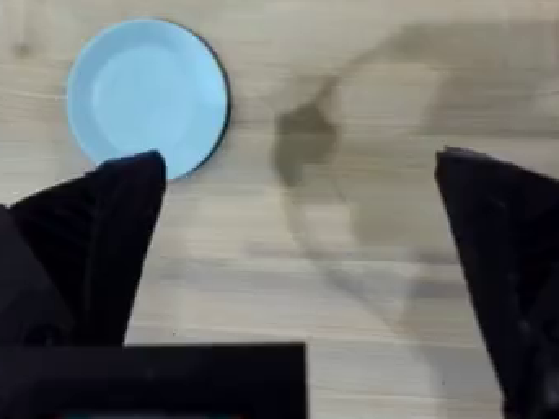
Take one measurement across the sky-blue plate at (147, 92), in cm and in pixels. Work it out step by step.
Physical size ~ 11.7 cm
Opposite edges: (68, 78), (229, 113)
Size in the image = sqrt((229 - 68)**2 + (113 - 78)**2) = 165 px
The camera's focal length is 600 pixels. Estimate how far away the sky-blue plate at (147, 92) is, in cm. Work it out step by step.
Distance = focal length * physical size / size in the image = 600 * 11.7 / 165 = 42.5 cm
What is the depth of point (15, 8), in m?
0.428
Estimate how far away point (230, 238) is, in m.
0.422
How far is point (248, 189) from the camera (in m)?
0.418
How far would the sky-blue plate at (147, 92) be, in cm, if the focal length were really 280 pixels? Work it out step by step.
Distance = focal length * physical size / size in the image = 280 * 11.7 / 165 = 19.9 cm
